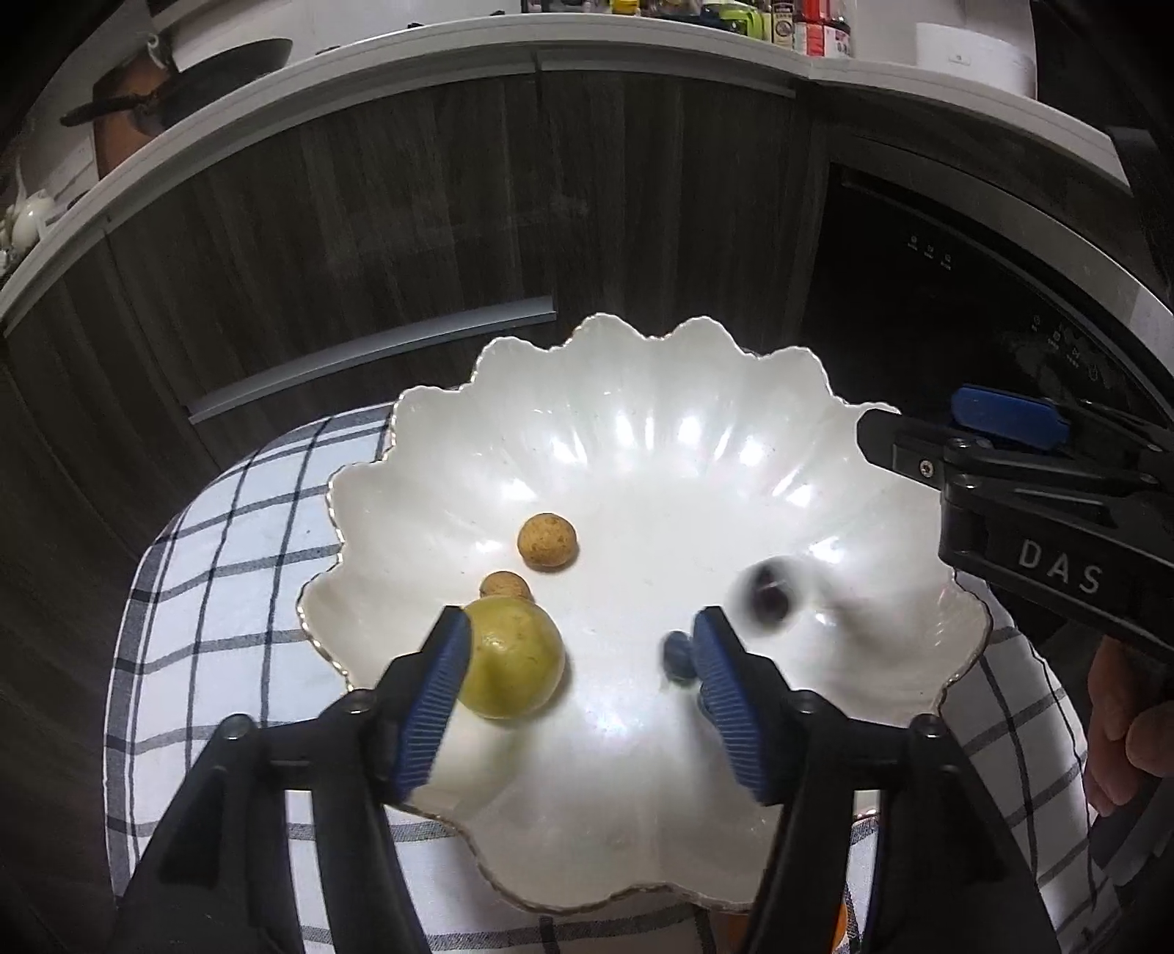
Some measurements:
For the checked cloth at pixel (219, 557) versus the white scalloped bowl at pixel (660, 410) in the camera frame, the vertical direction is down.
Taking the dark blurred berry at pixel (767, 595) as reference, the larger tan longan appears on the left side in the photo.
The side of the image the checked cloth at pixel (219, 557) must move toward to reach the white scalloped bowl at pixel (660, 410) is the right.
Relative to the yellow-green round fruit at pixel (513, 664), the checked cloth at pixel (219, 557) in camera depth is farther.
Pushing the small blue berry at pixel (678, 654) to the white scalloped bowl at pixel (660, 410) moves it, in depth from the camera, farther
In the camera's frame, moving the dark blurred berry at pixel (767, 595) to where the yellow-green round fruit at pixel (513, 664) is takes 4.5 inches to the left, 0.4 inches down and 2.2 inches back.
